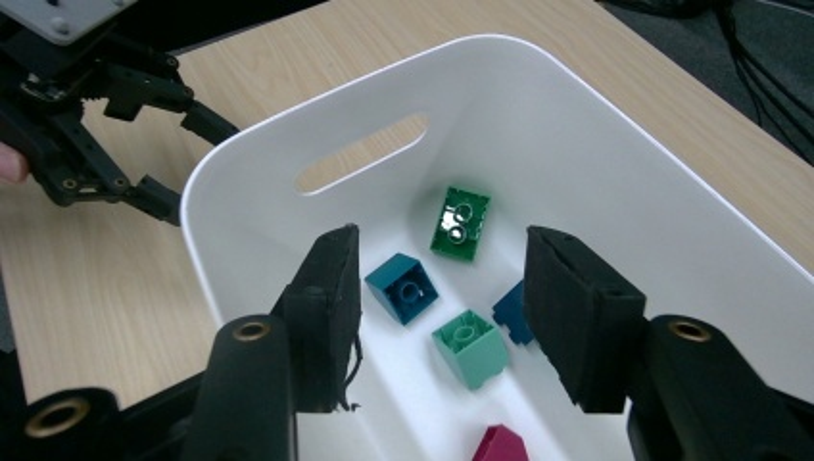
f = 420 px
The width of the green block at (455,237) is 30 mm.
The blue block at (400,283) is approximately 34 mm in width.
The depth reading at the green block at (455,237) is 295 mm.
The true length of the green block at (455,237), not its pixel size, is 48 mm.
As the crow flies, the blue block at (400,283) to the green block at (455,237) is 54 mm.
